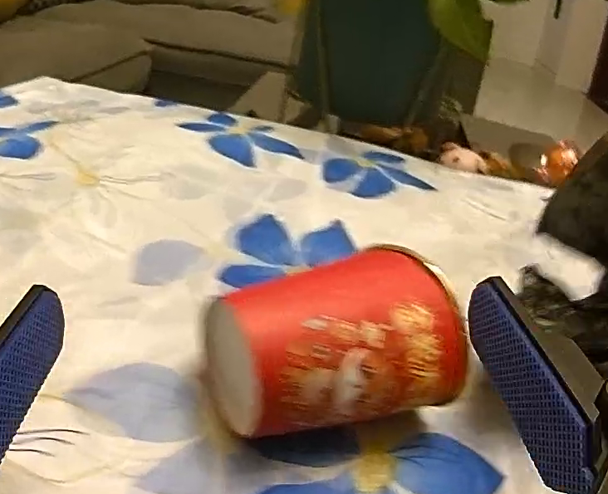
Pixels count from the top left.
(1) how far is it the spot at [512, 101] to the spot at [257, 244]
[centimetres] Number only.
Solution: 312.1
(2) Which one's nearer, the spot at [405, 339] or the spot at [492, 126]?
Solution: spot at [405, 339]
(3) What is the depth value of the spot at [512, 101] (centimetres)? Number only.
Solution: 295.1
